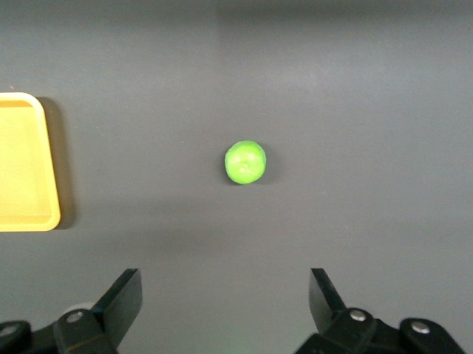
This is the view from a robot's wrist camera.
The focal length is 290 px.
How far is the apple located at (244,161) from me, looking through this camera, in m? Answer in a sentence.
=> The camera is separated from the apple located at (244,161) by 0.474m.
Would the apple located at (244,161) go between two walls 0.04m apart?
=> No.
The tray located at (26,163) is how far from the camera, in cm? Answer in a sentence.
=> The tray located at (26,163) lies at roughly 56.1cm from the camera.
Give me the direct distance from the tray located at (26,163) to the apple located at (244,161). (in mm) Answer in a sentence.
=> A string stretched from the tray located at (26,163) to the apple located at (244,161) would measure 438mm.
